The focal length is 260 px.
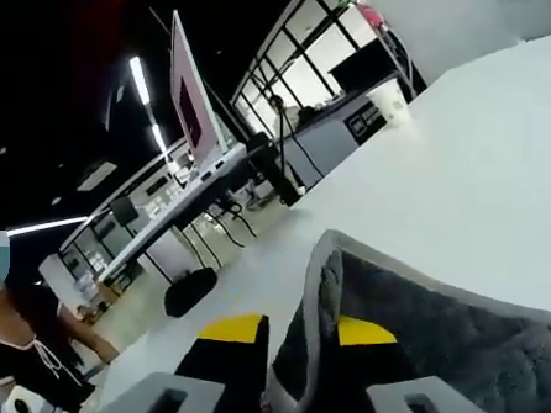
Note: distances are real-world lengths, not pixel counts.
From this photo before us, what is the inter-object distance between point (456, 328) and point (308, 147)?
7.704ft

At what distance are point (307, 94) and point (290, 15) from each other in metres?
1.520

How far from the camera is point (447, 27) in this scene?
139.1 cm

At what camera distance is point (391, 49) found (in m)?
1.896

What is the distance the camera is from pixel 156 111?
13.648ft

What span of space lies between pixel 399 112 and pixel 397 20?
211.1 centimetres

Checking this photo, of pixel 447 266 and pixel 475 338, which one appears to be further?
pixel 447 266

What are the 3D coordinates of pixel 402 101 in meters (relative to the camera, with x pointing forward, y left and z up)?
(0.432, -0.244, 0.204)

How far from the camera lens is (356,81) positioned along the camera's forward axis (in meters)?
2.985

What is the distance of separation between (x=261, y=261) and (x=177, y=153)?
554.4 centimetres

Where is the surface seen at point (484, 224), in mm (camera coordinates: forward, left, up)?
(129, -136, -13)

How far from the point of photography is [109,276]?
27.4cm

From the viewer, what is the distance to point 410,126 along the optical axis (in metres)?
0.403

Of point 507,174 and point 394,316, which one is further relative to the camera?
point 507,174

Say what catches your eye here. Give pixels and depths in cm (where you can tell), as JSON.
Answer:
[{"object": "person", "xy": [10, 322]}, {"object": "towel", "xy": [473, 347], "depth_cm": 7.5}]

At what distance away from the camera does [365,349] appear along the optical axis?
0.077 m

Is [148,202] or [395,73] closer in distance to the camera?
[395,73]

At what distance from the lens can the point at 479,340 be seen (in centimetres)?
7.5
